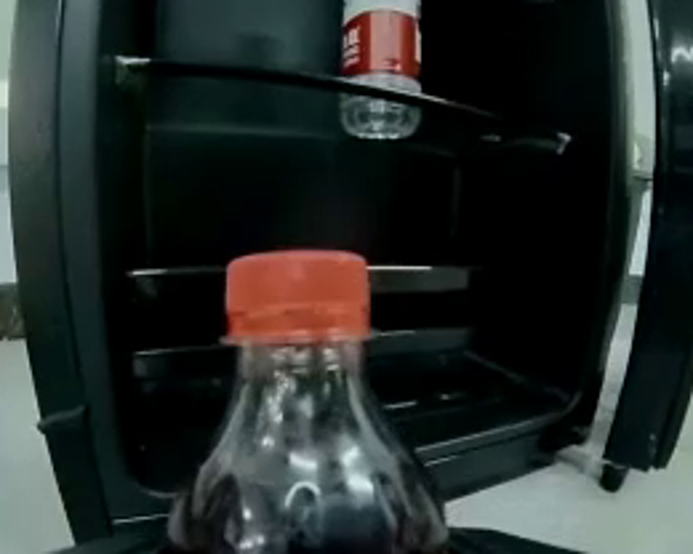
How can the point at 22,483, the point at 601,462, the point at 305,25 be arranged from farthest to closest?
the point at 305,25, the point at 601,462, the point at 22,483

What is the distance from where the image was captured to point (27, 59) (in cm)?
11.9

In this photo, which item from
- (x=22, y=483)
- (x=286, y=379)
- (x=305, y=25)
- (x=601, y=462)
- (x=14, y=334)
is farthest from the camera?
(x=14, y=334)

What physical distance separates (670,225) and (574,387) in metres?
0.147

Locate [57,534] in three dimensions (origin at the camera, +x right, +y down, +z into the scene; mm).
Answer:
(-196, 172, 197)

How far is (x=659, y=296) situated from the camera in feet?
0.831

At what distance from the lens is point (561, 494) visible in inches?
11.16

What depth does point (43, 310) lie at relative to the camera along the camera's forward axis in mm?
136

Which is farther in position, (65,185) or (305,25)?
(305,25)

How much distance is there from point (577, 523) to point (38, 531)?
0.394 m

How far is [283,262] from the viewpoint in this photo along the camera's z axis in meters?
0.100

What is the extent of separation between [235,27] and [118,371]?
46.4 centimetres

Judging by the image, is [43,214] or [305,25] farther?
[305,25]

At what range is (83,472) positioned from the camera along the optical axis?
0.150 m

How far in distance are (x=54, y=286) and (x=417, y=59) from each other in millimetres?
311

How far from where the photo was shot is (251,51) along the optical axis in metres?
0.472

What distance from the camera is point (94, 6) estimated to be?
4.97 inches

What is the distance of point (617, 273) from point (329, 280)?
0.294 metres

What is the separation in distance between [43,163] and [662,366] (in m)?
0.381

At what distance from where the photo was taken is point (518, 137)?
1.091ft

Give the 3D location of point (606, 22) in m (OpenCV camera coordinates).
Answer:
(0.202, -0.201, 0.268)

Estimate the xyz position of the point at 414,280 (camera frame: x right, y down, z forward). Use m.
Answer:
(0.045, 0.002, 0.267)
